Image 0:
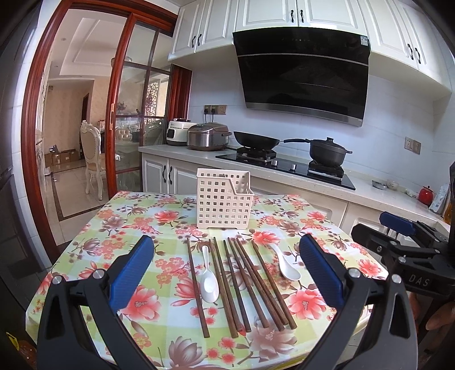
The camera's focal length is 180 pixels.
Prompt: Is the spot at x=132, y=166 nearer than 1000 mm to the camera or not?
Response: No

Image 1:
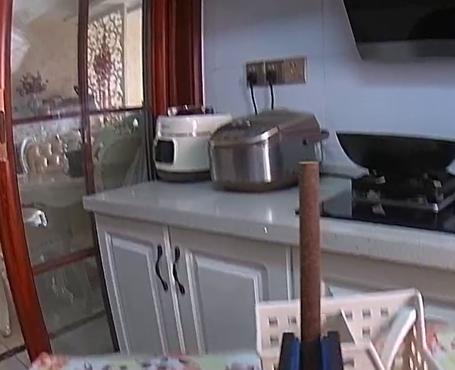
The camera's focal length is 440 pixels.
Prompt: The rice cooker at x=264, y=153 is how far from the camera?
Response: 1175 mm

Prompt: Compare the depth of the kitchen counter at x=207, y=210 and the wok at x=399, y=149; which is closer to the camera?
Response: The wok

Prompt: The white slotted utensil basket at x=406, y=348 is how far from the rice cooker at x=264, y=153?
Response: 856 mm

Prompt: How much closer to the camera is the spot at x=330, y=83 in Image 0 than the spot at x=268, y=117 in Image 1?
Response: 415 mm

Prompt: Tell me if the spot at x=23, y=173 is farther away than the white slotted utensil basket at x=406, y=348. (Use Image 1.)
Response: Yes

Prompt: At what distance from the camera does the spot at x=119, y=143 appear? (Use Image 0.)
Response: 1302 mm

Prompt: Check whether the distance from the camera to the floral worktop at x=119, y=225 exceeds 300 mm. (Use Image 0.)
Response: Yes

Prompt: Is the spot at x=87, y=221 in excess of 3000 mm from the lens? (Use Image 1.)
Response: No

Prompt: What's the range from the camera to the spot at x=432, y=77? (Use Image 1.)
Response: 1161 mm

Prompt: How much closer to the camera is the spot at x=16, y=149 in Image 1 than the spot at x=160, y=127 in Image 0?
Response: 362 mm

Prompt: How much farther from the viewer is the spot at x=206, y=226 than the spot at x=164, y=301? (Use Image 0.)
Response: 231 mm

